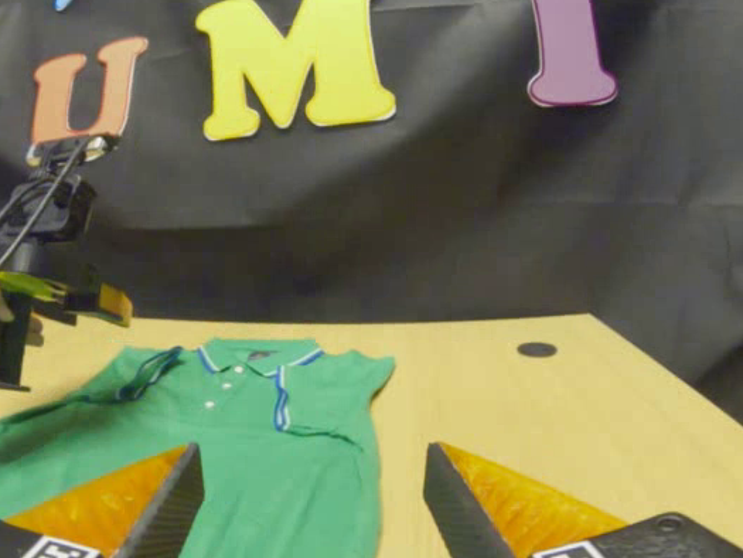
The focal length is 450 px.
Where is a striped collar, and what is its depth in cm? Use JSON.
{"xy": [224, 356], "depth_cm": 57.9}
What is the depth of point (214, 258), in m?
0.801
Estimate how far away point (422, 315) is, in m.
0.742
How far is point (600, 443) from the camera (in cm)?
31.4
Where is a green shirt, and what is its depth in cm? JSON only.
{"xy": [275, 436], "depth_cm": 39.2}
